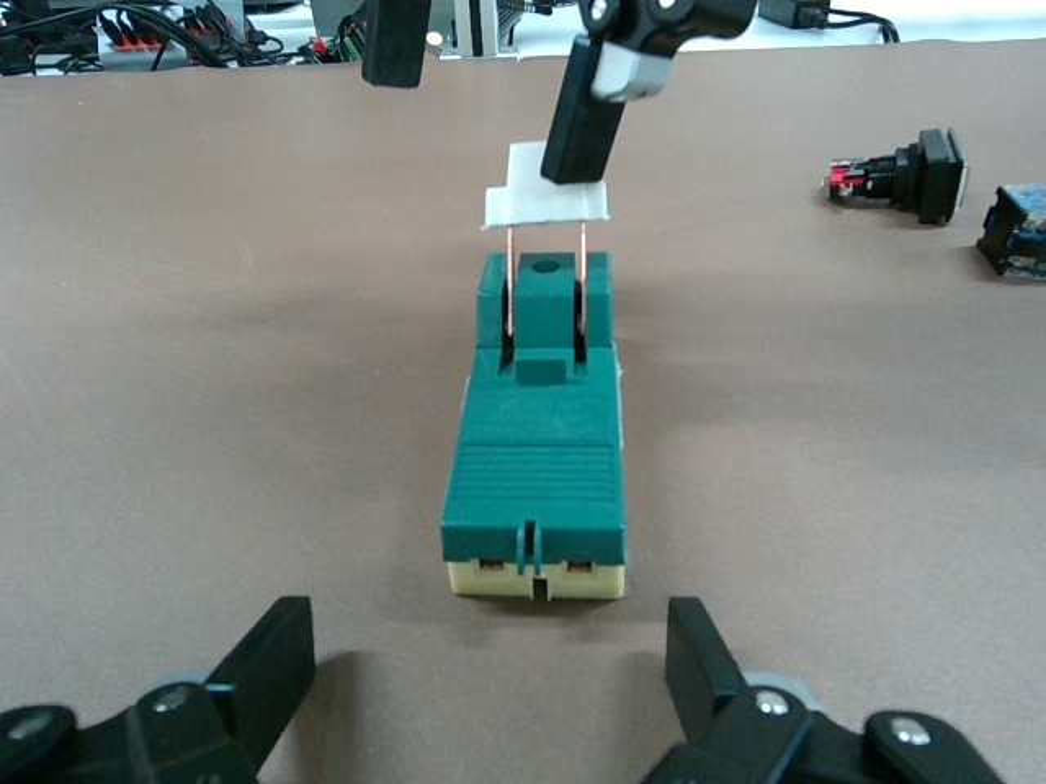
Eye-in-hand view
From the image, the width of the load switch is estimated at 4 cm.
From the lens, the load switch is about 17 cm away.
